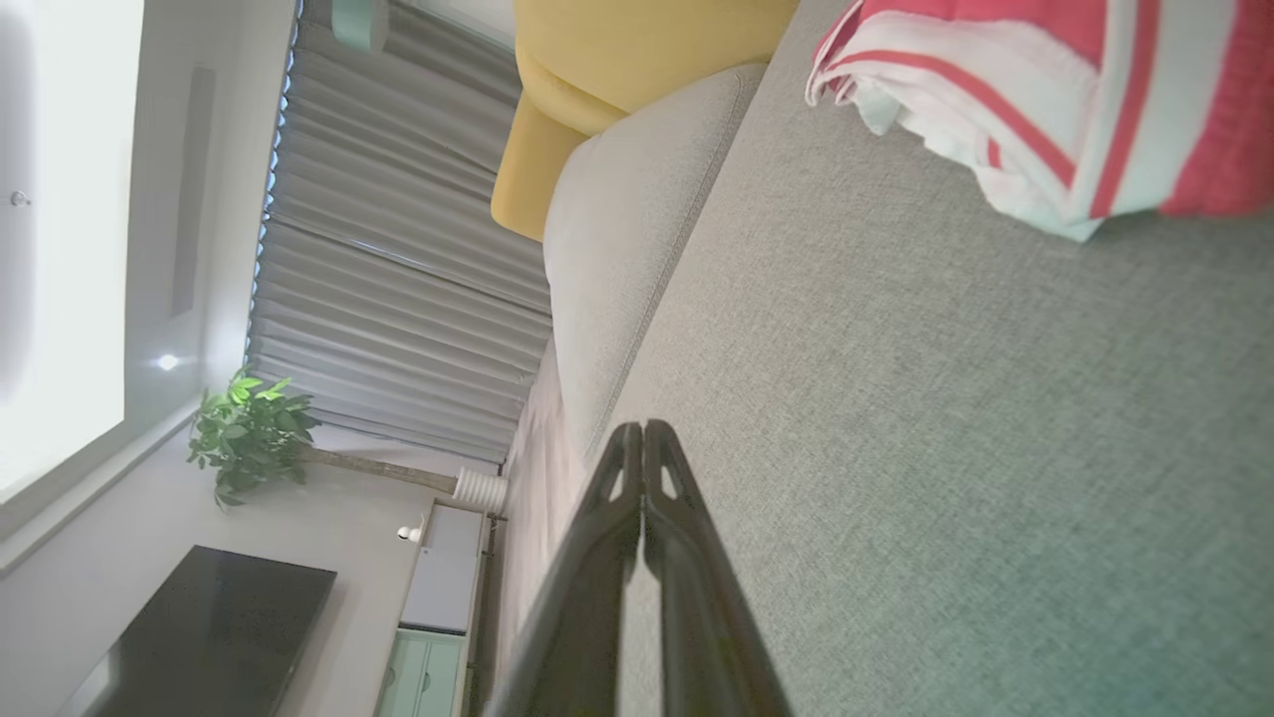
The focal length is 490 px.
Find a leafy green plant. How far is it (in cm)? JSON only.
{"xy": [250, 434], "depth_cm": 286.4}
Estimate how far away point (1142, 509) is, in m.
0.097
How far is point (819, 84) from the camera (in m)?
0.196
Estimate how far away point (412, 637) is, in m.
2.233
